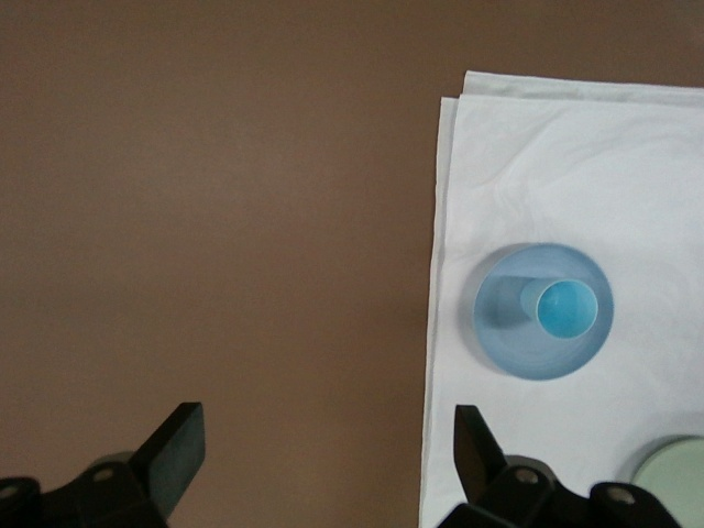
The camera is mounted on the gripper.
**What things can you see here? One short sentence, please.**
A white cloth, a blue plate, a small cup, part of a pale green round object and two black gripper fingers are on or above a brown surface.

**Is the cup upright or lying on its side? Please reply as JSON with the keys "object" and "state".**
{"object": "cup", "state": "upright"}

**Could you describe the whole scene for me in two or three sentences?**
This is a view looking down on a plain brown surface, with a white cloth spread over the right side. A small cup with a bright blue inside sits on a blue plate on the cloth, and part of a pale green round object shows in the lower right corner. Two black gripper fingers reach in from the bottom edge.

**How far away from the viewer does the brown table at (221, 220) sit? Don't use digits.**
six hundred nine millimetres

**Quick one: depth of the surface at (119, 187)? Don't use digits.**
six hundred five millimetres

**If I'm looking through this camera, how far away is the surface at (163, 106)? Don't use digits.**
five hundred eighty-nine millimetres

